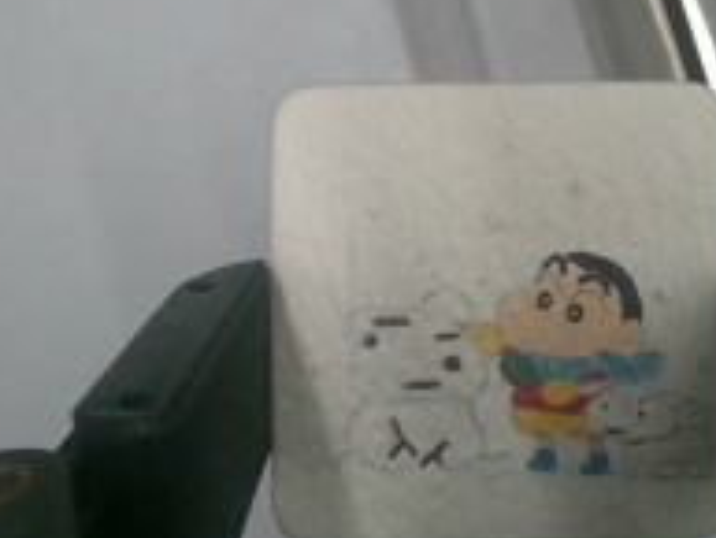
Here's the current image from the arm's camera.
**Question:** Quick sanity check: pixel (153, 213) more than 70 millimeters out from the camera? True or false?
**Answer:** True.

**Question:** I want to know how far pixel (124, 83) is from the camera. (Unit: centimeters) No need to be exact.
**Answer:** Roughly 17 centimeters.

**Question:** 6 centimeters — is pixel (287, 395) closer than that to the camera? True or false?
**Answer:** False.

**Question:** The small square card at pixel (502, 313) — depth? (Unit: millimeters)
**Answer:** Roughly 84 millimeters.

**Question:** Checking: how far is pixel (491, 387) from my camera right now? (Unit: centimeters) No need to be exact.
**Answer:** Roughly 8 centimeters.

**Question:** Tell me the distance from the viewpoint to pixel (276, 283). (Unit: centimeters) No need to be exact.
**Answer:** Roughly 9 centimeters.

